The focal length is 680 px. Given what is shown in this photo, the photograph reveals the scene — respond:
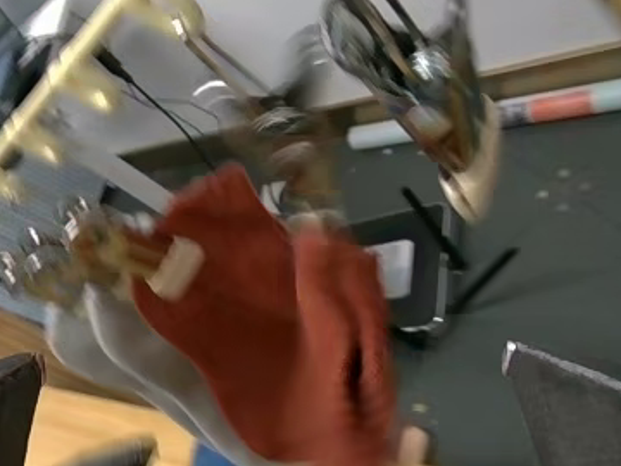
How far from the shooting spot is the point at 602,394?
8.5 centimetres

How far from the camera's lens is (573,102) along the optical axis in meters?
1.150

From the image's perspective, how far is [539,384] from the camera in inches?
3.96

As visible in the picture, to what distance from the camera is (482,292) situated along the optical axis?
108.4 centimetres

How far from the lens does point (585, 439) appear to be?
0.288 feet

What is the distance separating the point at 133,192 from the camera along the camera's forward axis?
1.305 m
